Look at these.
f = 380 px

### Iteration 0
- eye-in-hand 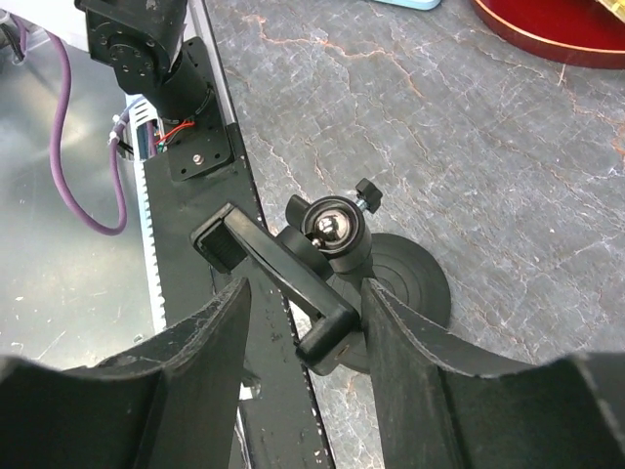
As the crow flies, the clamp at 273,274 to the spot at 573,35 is 14.7 in.
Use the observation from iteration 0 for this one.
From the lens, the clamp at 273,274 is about 5.6 in away.

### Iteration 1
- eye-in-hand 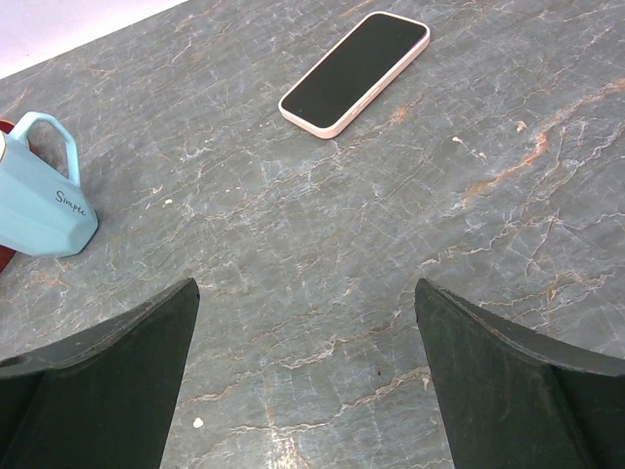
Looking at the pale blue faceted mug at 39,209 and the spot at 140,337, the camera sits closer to the spot at 140,337.
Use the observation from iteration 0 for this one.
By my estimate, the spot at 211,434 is 3.4 in from the camera.
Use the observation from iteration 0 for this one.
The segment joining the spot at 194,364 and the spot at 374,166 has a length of 12.0 in.
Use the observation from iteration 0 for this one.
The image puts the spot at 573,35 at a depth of 13.4 in.
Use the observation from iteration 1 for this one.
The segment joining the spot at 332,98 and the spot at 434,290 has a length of 10.5 in.
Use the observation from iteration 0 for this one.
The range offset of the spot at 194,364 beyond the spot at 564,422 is 1.5 in.
